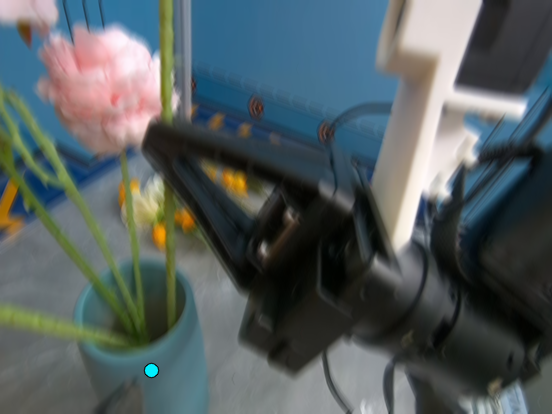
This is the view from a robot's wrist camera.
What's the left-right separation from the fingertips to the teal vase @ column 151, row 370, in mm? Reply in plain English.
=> Roughly 80 mm left.
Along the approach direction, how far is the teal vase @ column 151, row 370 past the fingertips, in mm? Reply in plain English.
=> 62 mm ahead.
